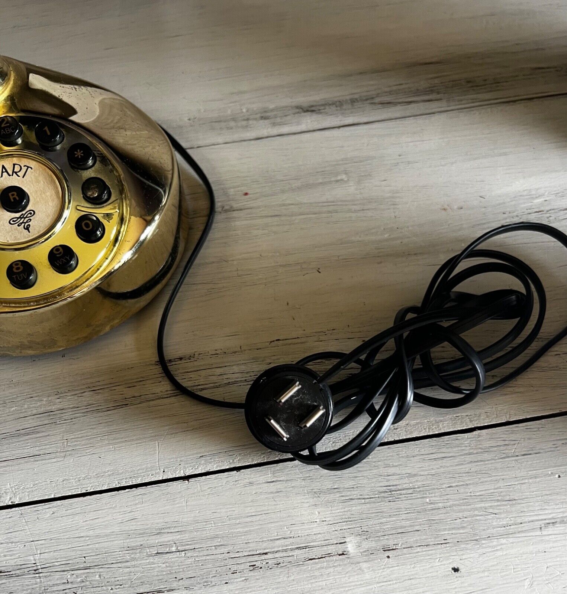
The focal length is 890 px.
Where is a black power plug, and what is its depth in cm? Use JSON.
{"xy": [288, 408], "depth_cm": 36.2}
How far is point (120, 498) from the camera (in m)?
0.39
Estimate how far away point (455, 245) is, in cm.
42.3
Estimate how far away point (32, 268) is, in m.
0.37
